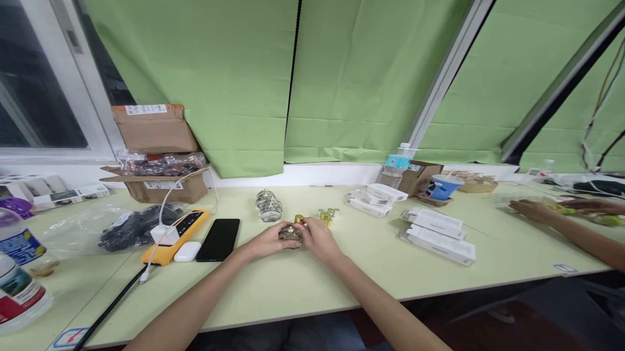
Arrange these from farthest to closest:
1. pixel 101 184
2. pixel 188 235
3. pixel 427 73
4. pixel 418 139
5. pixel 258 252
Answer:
pixel 418 139, pixel 427 73, pixel 101 184, pixel 188 235, pixel 258 252

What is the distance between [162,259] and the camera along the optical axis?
306mm

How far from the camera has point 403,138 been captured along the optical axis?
1.016 meters

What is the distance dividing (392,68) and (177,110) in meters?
0.880

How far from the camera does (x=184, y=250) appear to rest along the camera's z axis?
340 mm

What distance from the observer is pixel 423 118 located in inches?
36.34

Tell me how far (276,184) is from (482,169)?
121.7 centimetres

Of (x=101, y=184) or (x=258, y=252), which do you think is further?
(x=101, y=184)

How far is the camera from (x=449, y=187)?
0.783 metres

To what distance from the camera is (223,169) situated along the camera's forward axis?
627 millimetres

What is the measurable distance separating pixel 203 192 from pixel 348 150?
0.778 m

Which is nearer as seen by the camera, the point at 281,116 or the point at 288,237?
the point at 288,237

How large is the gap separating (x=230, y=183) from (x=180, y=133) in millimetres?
331

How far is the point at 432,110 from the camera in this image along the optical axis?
2.981ft

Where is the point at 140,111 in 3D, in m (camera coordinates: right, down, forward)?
(-0.568, -0.282, 0.426)

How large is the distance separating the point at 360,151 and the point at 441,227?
1.856 ft

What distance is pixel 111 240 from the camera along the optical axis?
0.305m

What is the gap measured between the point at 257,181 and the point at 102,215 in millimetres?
531

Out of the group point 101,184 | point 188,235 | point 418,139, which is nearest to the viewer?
point 188,235

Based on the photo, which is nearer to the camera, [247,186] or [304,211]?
[304,211]

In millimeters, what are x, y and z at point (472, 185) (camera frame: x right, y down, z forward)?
(774, 63, 1012)

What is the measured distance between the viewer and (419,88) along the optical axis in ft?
2.814

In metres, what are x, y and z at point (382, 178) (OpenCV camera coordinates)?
(0.318, 0.013, 0.860)
